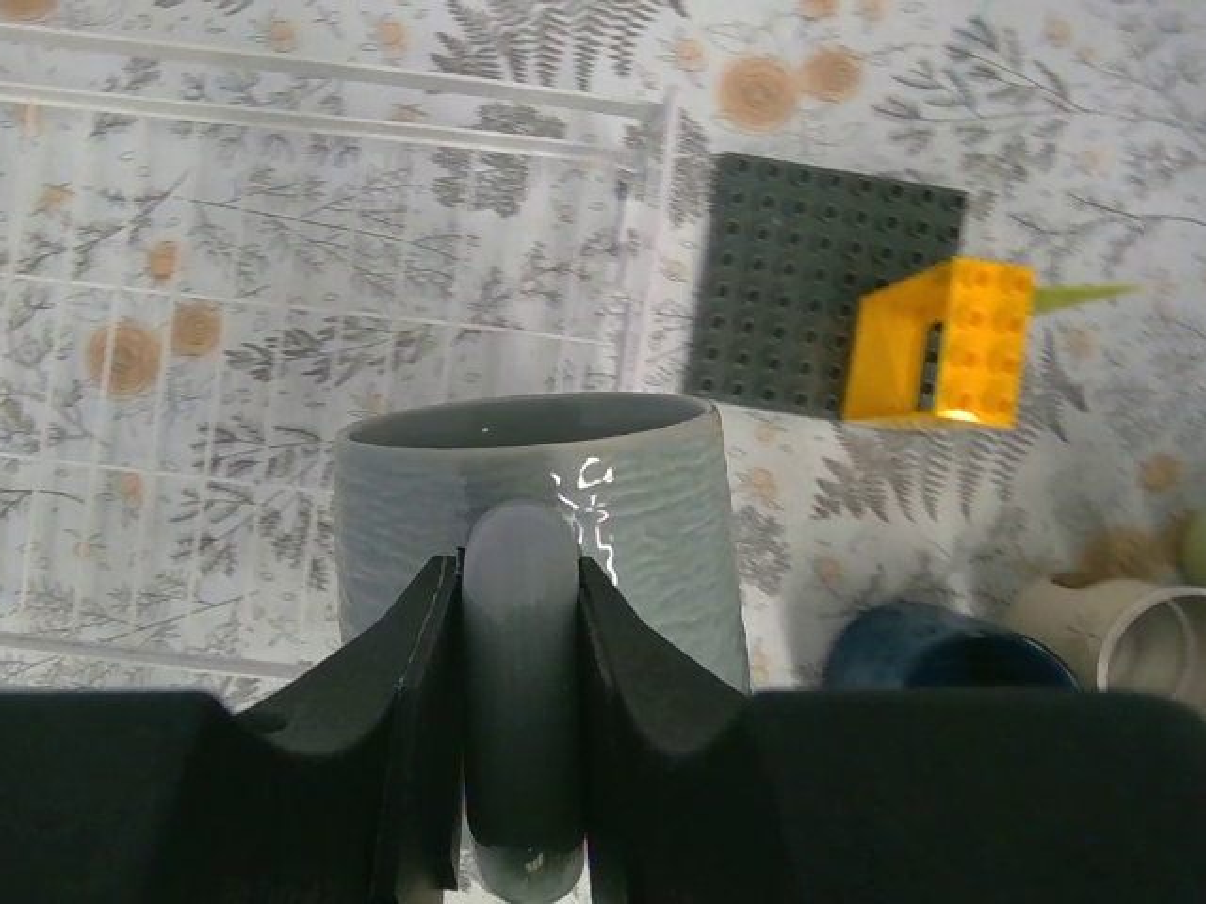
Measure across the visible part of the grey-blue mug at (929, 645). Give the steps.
Physical span ≈ 9.6 cm
Edge pixels: (833, 645), (1043, 645)
Span in pixels = 1043 − 833 = 210 px
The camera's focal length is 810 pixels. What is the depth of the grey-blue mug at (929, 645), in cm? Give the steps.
Distance = focal length × physical span ÷ span in pixels = 810 × 9.6 ÷ 210 = 37.0 cm
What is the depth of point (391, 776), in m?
0.07
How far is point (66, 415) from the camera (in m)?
0.42
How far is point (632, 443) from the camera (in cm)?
15.5
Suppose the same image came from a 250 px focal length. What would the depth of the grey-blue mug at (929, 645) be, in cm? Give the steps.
Distance = focal length × physical span ÷ span in pixels = 250 × 9.6 ÷ 210 = 11.4 cm
